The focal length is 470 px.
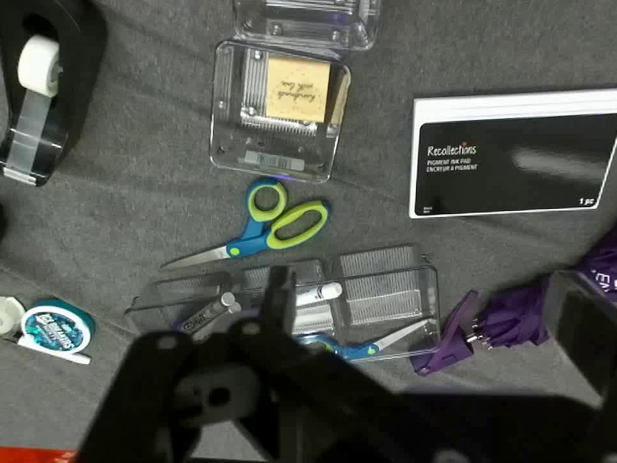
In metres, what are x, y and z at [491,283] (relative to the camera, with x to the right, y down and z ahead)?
(0.220, 0.063, 0.554)

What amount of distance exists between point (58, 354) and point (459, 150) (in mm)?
553

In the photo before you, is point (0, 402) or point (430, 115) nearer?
point (430, 115)

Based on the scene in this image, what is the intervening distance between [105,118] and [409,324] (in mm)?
412

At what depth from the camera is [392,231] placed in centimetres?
52.0

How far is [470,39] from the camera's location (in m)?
0.41

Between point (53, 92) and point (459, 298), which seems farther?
point (459, 298)

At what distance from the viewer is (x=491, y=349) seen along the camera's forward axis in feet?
2.02

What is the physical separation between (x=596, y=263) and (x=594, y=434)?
51.2cm

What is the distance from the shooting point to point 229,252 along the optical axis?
0.53 metres

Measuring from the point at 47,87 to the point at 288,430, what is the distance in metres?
0.38

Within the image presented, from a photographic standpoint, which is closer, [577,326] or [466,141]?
[577,326]

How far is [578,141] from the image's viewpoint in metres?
0.44

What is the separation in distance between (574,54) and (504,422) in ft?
1.40

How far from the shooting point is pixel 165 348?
0.10m

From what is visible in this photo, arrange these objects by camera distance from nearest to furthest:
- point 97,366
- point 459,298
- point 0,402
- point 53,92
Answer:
point 53,92 < point 459,298 < point 97,366 < point 0,402

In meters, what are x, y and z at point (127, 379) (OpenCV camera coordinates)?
(-0.036, 0.030, 0.097)

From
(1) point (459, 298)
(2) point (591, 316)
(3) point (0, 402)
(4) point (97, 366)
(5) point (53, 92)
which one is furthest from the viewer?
(3) point (0, 402)

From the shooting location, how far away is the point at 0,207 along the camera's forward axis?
51.7 cm

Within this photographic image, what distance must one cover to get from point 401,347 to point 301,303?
15.9 centimetres

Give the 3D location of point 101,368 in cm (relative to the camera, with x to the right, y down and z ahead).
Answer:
(-27.8, 18.5, 65.7)

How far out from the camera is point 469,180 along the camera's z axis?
0.47 m

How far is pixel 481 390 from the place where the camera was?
65.7 cm
